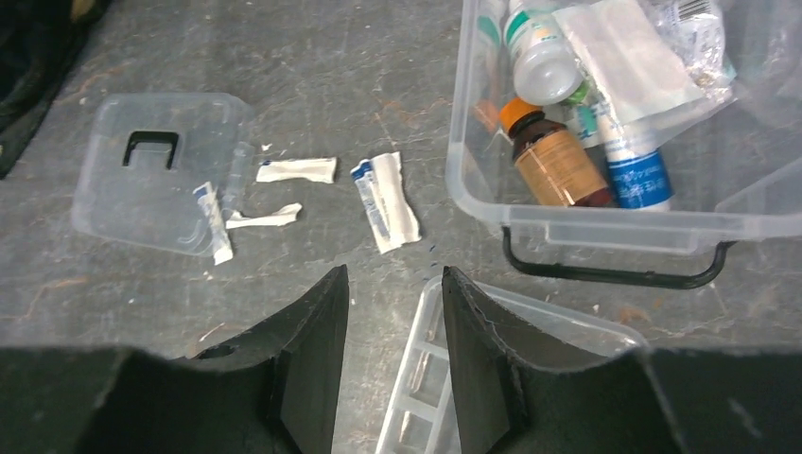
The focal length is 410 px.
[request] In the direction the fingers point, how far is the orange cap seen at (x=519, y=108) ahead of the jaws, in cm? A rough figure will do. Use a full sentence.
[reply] In the pointing direction, the distance still to close between the jaws and the orange cap seen at (x=519, y=108) is 17 centimetres.
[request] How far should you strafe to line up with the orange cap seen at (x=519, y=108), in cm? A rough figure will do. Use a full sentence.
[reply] The arm's lateral step to align the jaws with the orange cap seen at (x=519, y=108) is 9 centimetres right.
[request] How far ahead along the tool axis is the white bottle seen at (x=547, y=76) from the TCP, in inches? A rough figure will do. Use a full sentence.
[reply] The along-axis distance from the fingertips to the white bottle seen at (x=547, y=76) works out to 7 inches.
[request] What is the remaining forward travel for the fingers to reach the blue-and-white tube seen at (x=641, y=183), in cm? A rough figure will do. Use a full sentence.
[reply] Along where the gripper points, the separation between its tips and the blue-and-white tube seen at (x=641, y=183) is 10 centimetres.
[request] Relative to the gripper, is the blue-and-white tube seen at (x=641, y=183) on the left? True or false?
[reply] false
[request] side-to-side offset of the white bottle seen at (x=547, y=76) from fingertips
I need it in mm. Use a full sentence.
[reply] The side-to-side move that centers the gripper on the white bottle seen at (x=547, y=76) is 100 millimetres right.
